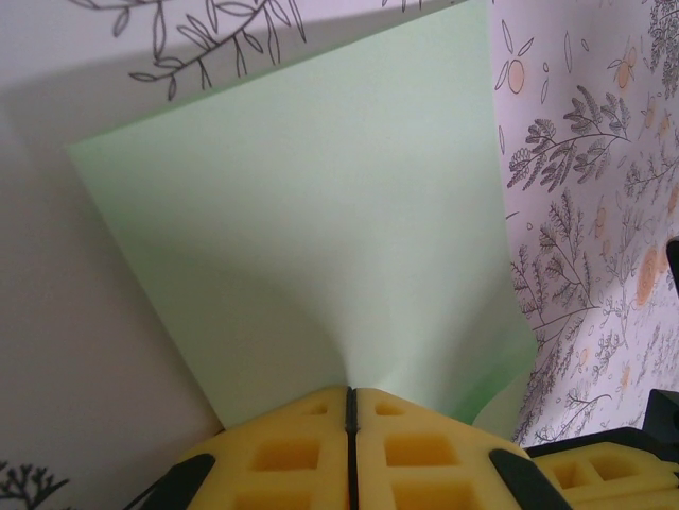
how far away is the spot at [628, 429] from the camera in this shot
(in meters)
0.13
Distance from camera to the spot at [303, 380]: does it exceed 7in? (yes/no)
No
